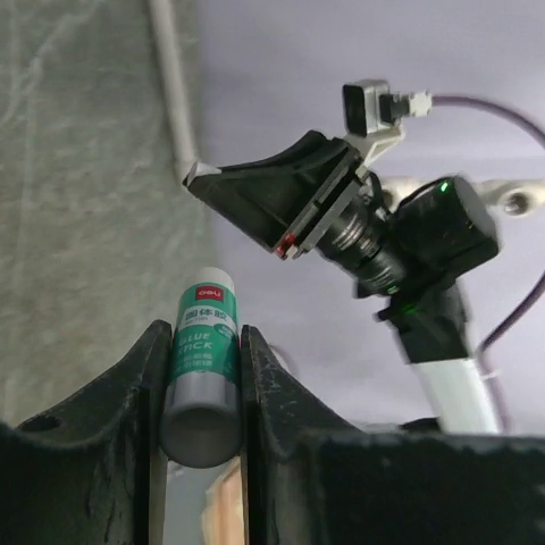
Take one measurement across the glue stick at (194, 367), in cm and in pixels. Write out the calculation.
True size ≈ 1.4 cm
Edges: (170, 367), (237, 367)
Size in the image = 237 - 170 = 67 px
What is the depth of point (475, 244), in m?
0.386
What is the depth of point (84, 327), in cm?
55.7
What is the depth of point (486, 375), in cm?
48.8
